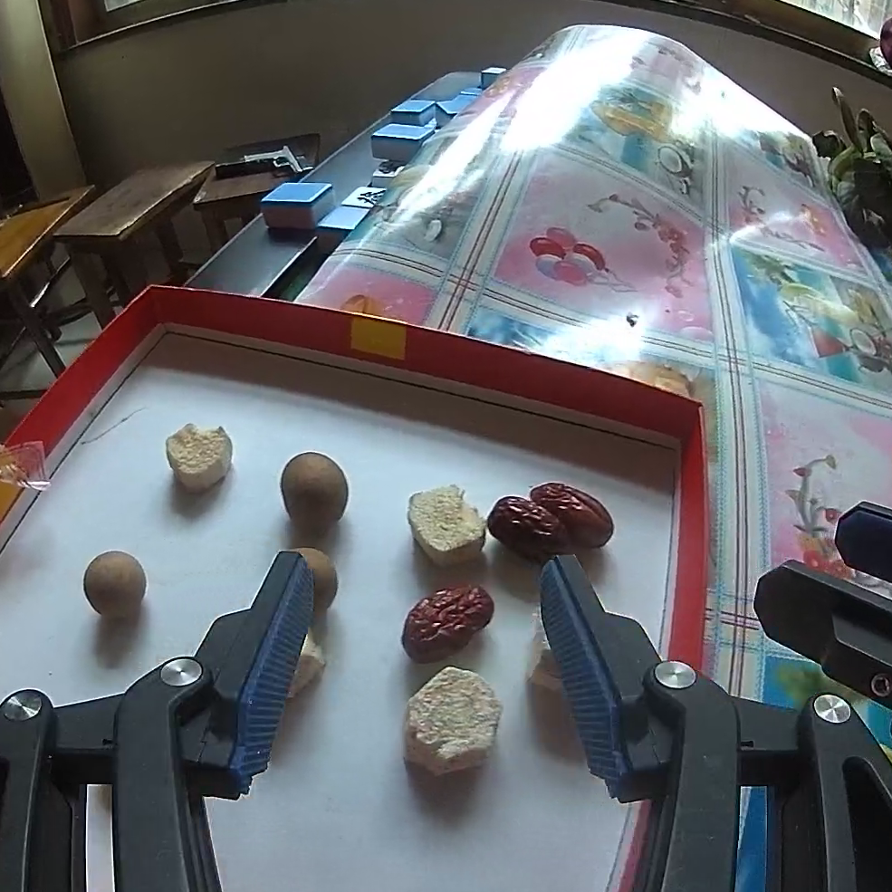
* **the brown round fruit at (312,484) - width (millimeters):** 22
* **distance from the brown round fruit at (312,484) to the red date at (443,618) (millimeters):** 62
